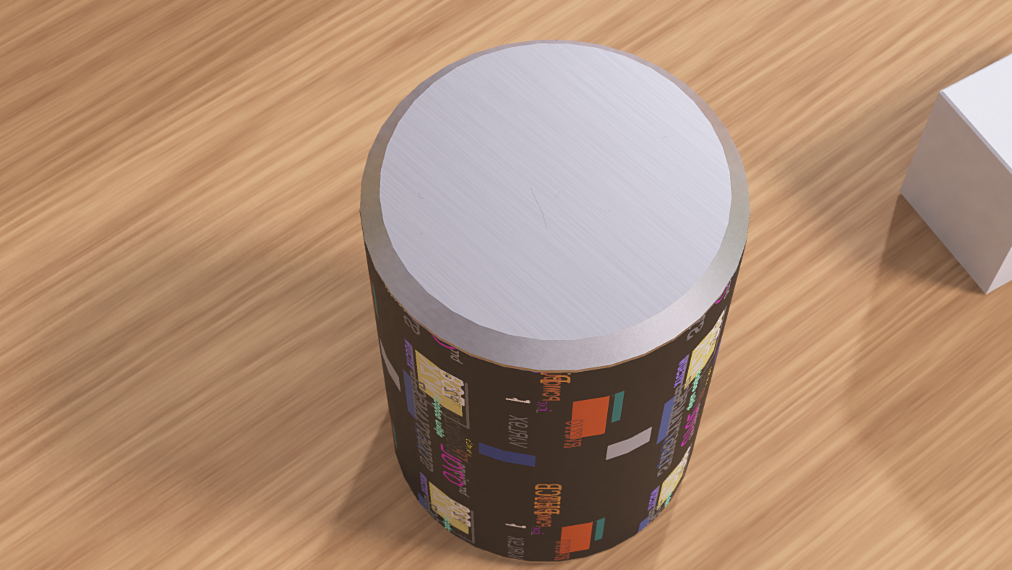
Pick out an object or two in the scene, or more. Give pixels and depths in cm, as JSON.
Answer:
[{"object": "can", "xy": [550, 290], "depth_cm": 29.2}]

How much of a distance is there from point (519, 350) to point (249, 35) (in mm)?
203

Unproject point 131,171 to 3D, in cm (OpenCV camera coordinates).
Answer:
(-10.1, -3.0, 43.5)

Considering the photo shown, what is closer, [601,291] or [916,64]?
[601,291]

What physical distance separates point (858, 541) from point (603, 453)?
0.092 meters

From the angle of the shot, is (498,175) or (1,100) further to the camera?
(1,100)

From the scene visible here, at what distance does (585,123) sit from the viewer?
0.310 m

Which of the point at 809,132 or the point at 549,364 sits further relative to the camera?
the point at 809,132

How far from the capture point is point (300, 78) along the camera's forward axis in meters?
0.451

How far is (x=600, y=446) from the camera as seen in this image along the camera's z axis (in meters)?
0.321

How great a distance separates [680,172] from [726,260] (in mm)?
20

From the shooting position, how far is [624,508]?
35.9cm

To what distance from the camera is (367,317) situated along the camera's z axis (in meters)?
0.414

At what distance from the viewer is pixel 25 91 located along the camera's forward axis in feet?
1.470

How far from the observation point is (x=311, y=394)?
0.403m

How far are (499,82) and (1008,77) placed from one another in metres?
0.148

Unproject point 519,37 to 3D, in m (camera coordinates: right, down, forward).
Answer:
(0.004, -0.070, 0.458)

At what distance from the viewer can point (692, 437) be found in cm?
36.3
